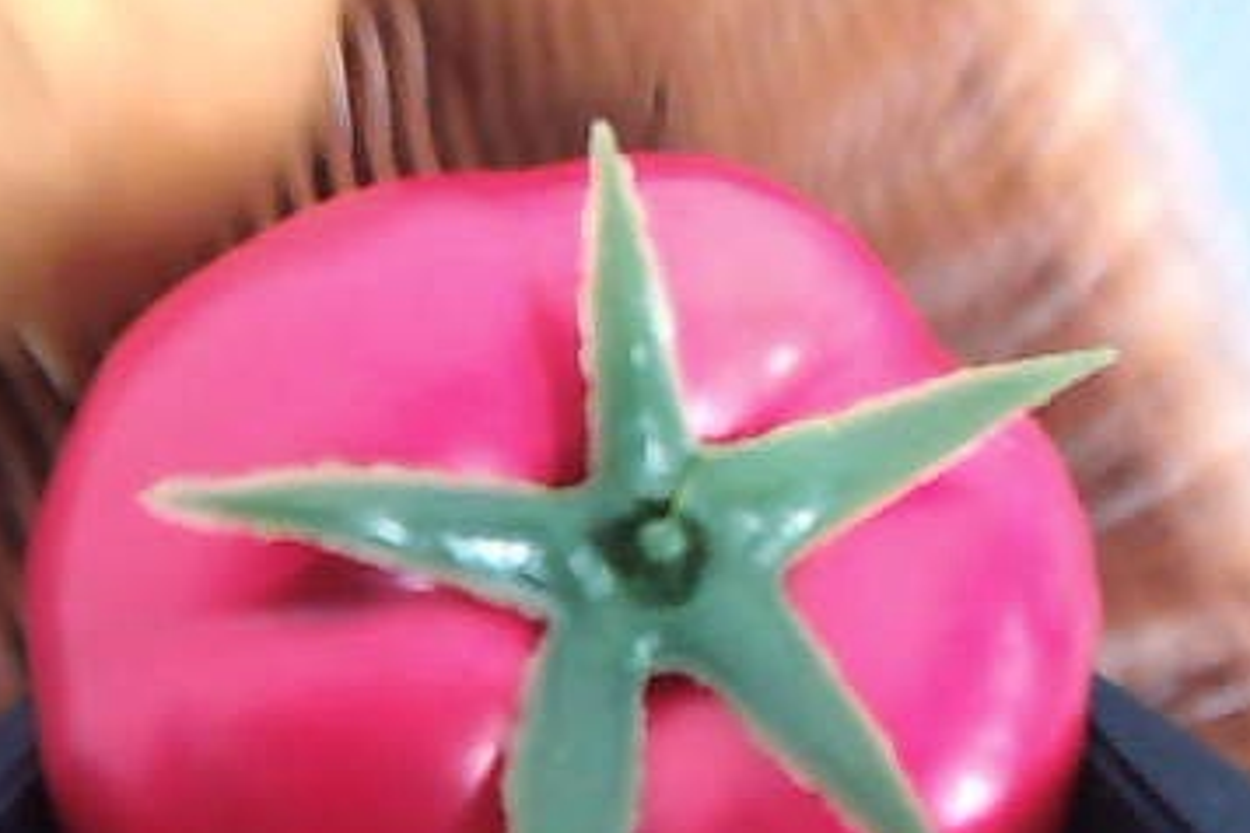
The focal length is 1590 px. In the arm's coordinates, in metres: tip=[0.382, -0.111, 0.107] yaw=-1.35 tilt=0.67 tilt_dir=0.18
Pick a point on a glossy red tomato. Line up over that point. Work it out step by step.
Glossy red tomato: pixel (582, 638)
Going straight down, the gripper lands at: (585, 705)
Gap right in the image ≈ -0.002 m
Gap up in the image ≈ 0.002 m
Image right, in the arm's axes = (cos(yaw), sin(yaw)) = (cos(-1.35), sin(-1.35)) = (0.219, -0.976)
Image up, in the arm's axes = (-sin(yaw), cos(yaw)) = (0.976, 0.219)
Move = gap right × image right + gap up × image up = -0.002 × (0.219, -0.976) + 0.002 × (0.976, 0.219) = (0.002, 0.002) m
Target = tip + move = (0.382, -0.111) + (0.002, 0.002) = (0.384, -0.109) m
Distance to move = √(0.002² + 0.002²) = 0.003 m
Lined up to begin with (within 0.02 m)? 0.003 < 0.02, so yes
